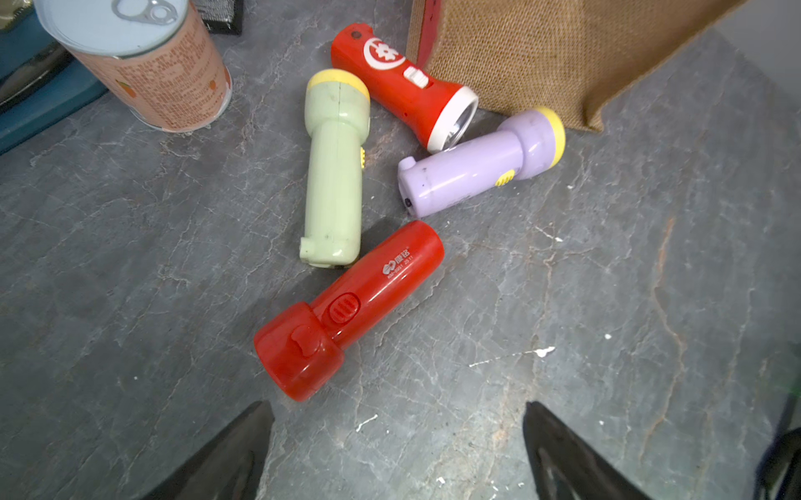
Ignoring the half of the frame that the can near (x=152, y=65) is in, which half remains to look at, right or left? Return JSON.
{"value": "right"}
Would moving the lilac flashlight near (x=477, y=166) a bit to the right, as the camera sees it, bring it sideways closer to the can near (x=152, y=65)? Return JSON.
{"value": "no"}
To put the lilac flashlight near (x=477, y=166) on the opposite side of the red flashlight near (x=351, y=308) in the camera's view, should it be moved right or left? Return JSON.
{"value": "left"}
